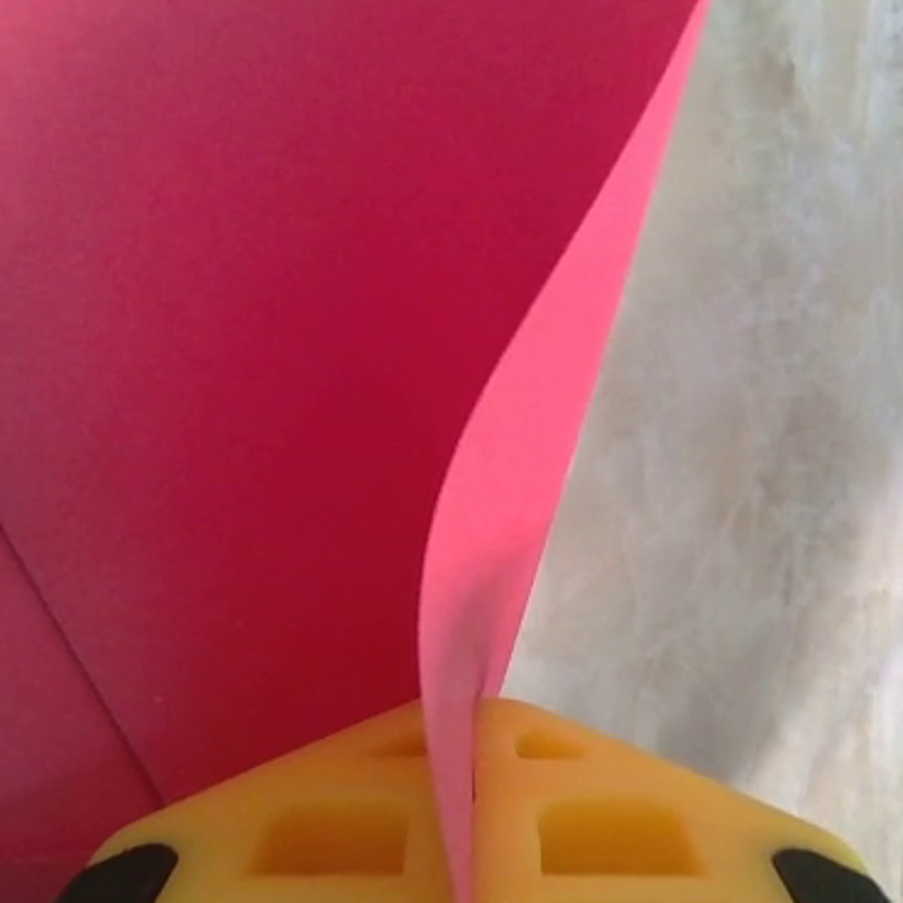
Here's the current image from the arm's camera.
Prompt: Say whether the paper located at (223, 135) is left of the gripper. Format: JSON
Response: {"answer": true}

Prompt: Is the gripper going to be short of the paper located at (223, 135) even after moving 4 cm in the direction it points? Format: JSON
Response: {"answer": false}

